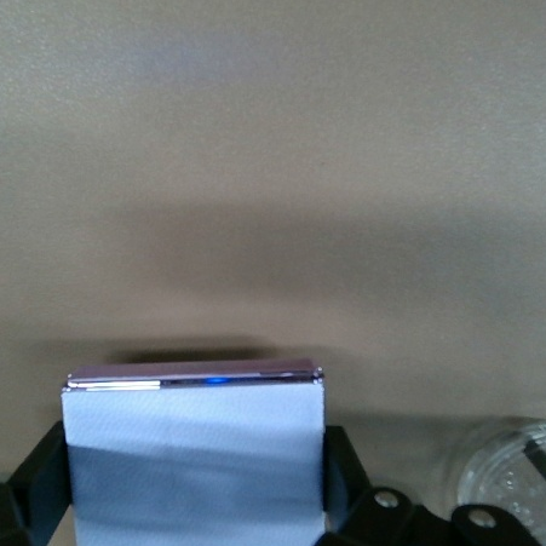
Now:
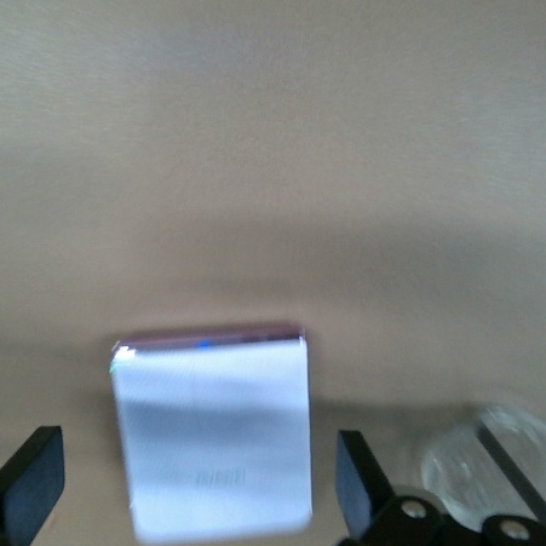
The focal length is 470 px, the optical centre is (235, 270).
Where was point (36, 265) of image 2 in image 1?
[2, 252]
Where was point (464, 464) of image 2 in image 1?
[508, 485]
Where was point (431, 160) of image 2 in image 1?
[482, 124]
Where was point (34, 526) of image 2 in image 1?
on the gripper
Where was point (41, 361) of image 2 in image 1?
[11, 366]
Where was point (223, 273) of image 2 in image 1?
[228, 261]
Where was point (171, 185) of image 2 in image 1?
[164, 154]
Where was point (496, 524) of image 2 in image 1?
on the gripper
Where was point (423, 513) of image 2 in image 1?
on the gripper
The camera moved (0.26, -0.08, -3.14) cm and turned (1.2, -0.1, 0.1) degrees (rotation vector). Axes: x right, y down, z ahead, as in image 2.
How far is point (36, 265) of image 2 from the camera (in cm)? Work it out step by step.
Same point in image 1: (2, 252)
Lens distortion: small
With the camera's turn undone = (2, 252) rotated by (-1.2, 0.1, -0.1) degrees = (3, 262)
Parallax in x = 3 - 36 = -33 px
Pixels from centre = 3 - 235 = -232 px
Depth = (focal length × move right - pixels from centre × move ahead) / parallax = (470 × 0.26 - (-232) × (-3.14)) / (-33) = (122.2 - 728.48) / (-33) = -606.28 / (-33) = 18.4 cm
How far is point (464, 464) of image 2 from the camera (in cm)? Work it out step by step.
Same point in image 1: (508, 485)
Lens distortion: small
With the camera's turn undone = (508, 485) rotated by (-1.2, 0.1, -0.1) degrees = (512, 497)
Parallax in x = 512 - 464 = 48 px
Pixels from centre = 512 - 235 = 277 px
Depth = (focal length × move right - pixels from centre × move ahead) / parallax = (470 × 0.26 - 277 × (-3.14)) / 48 = (122.2 - (-869.78)) / 48 = 991.98 / 48 = 20.7 cm
